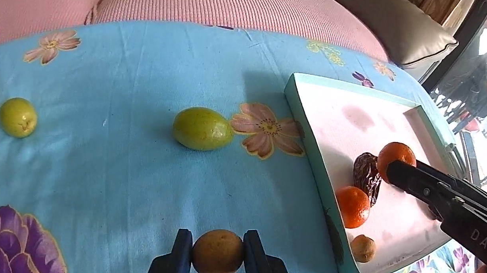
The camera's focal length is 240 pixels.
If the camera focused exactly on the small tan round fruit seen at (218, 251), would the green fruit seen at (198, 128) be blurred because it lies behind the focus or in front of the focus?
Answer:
behind the focus
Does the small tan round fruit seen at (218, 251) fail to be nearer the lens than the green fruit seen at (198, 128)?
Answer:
no
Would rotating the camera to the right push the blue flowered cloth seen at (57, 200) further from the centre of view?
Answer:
yes
